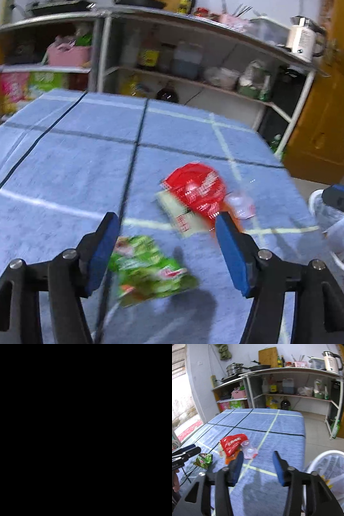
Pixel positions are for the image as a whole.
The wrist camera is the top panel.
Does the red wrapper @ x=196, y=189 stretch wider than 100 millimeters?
No.

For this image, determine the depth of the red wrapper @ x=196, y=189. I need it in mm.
217 millimeters.

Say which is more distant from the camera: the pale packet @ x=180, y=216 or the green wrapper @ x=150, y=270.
The pale packet.

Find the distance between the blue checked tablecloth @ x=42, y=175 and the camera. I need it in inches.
8.5 inches.

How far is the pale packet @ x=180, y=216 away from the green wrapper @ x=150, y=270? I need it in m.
0.079 meters.

